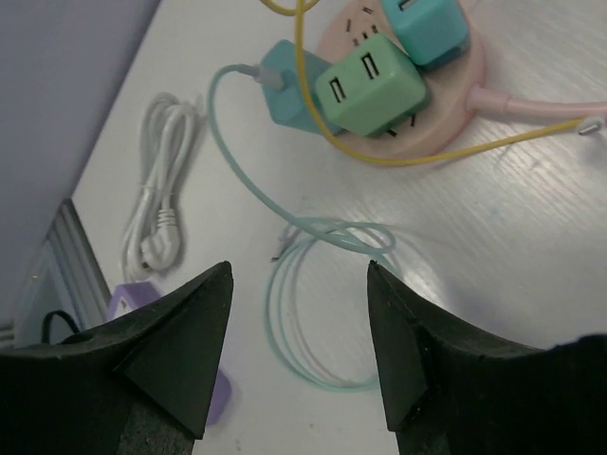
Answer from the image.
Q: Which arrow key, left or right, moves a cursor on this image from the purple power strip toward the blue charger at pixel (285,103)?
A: right
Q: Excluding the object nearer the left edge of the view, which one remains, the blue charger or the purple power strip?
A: the blue charger
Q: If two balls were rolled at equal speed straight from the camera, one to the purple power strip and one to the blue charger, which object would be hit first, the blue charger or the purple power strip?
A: the blue charger
